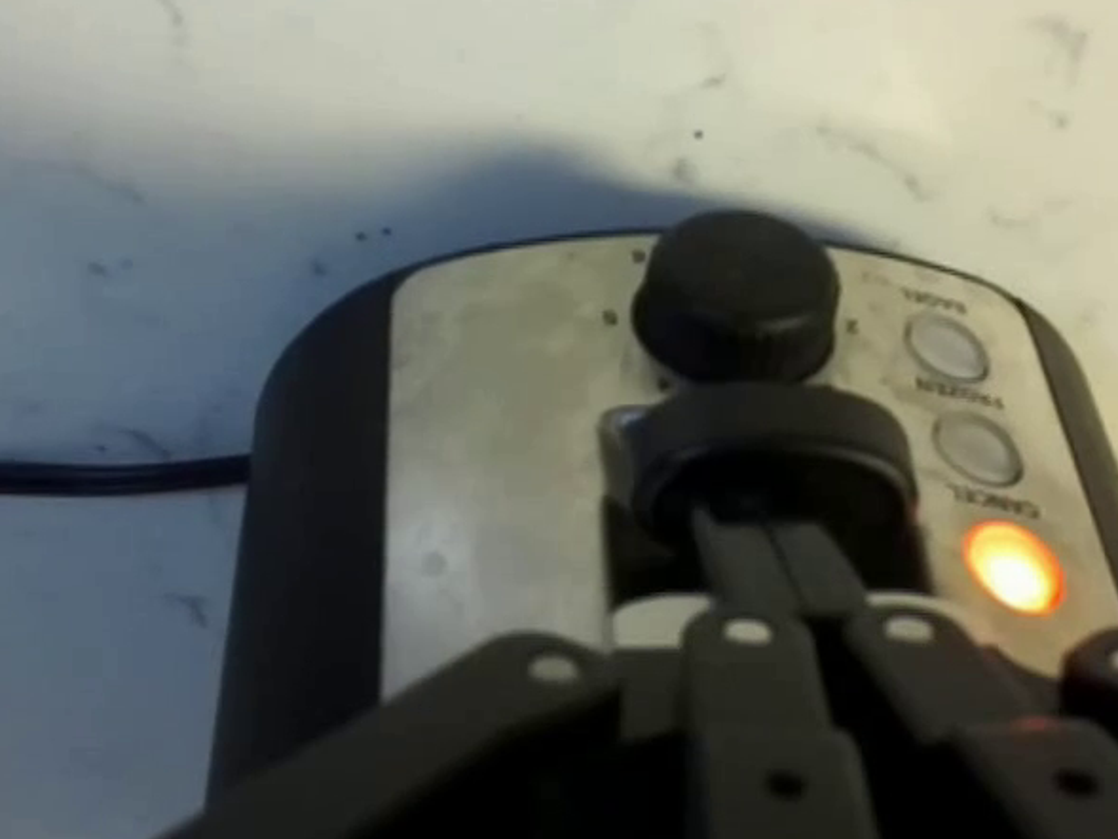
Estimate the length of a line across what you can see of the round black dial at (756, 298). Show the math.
True size ≈ 2.8 cm
Edge pixels: (634, 298), (839, 298)
Size in pixels = 839 - 634 = 205 px
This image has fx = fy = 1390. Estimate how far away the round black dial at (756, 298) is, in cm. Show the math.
Distance from the camera = focal length · true size / size in pixels = 1390 · 2.8 / 205 = 19.0 cm
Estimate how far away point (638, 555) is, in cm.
17.3
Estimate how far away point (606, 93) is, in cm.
22.0
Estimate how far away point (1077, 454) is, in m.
0.206
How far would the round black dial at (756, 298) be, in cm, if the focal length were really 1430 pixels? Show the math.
Distance from the camera = focal length · true size / size in pixels = 1430 · 2.8 / 205 = 19.5 cm
